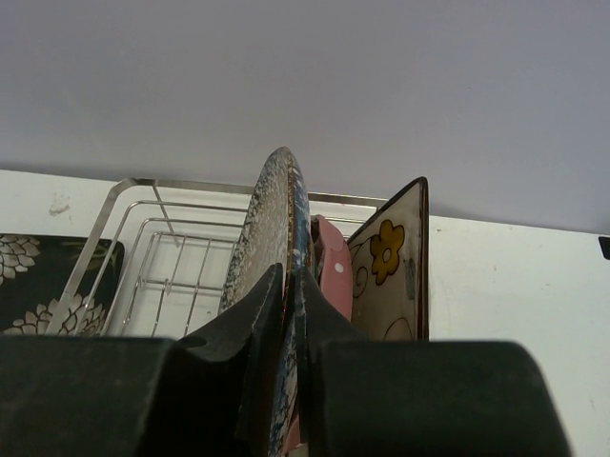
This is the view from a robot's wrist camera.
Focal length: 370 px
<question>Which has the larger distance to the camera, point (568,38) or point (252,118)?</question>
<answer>point (252,118)</answer>
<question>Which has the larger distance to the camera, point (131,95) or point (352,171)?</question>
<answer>point (352,171)</answer>
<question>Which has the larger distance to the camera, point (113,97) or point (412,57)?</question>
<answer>point (113,97)</answer>
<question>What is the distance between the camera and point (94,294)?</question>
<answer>42.9 centimetres</answer>
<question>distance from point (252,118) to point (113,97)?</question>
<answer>15.1 centimetres</answer>
